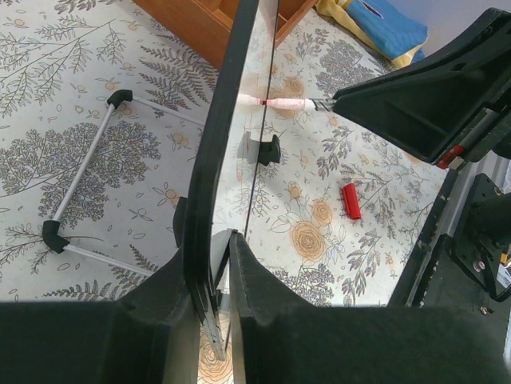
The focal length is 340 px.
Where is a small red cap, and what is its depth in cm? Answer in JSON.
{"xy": [350, 196], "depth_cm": 38.3}
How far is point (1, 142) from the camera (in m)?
0.258
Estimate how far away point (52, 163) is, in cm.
26.8
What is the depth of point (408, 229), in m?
0.414
